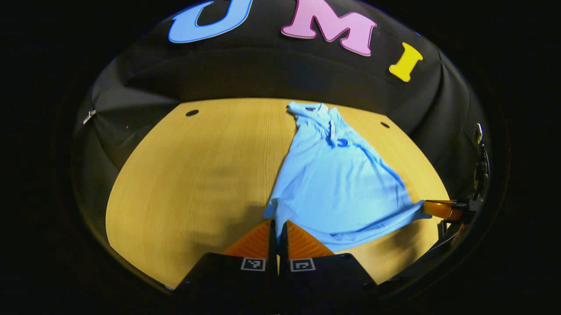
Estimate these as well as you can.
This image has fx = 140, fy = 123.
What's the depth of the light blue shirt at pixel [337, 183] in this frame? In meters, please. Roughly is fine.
0.23
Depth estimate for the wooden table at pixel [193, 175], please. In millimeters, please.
230
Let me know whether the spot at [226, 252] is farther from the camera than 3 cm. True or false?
true
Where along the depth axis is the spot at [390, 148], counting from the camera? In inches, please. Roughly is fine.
14
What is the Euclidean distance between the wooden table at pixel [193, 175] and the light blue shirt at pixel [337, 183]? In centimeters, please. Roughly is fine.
27
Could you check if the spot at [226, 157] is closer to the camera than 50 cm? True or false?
true
